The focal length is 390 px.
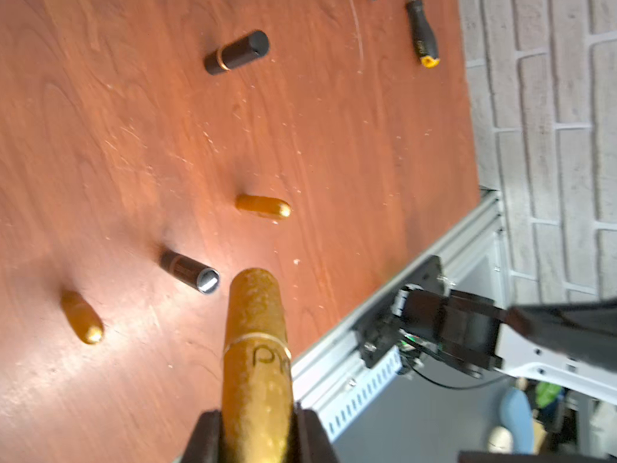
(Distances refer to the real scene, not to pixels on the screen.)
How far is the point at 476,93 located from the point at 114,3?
627 millimetres

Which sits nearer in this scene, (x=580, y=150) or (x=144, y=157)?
(x=144, y=157)

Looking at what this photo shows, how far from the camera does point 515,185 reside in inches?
29.71

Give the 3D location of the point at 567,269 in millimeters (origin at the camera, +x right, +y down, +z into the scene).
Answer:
(445, 57, 758)

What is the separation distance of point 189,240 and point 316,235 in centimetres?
16.7

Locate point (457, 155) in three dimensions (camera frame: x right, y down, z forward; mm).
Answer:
(238, -119, 674)

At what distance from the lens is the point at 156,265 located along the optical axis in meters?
0.354

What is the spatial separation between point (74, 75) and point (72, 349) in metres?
0.211

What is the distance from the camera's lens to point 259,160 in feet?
1.364

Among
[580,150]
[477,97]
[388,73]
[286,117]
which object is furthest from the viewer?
[477,97]

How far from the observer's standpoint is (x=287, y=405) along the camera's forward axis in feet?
0.288

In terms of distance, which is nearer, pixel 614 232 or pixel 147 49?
pixel 147 49

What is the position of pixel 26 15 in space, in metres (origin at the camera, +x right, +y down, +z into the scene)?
(-0.209, -0.149, 0.258)

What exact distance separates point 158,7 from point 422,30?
376 mm

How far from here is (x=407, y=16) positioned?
546 millimetres

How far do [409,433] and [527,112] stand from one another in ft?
1.706

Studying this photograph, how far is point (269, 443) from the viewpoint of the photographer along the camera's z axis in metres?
0.079

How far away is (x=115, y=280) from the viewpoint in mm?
332

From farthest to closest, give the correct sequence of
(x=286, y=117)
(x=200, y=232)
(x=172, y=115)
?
(x=286, y=117)
(x=200, y=232)
(x=172, y=115)

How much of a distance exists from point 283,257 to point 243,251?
56mm

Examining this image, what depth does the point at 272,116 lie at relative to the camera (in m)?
0.418

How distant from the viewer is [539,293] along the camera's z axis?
81.4cm

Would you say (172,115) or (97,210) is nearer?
(97,210)
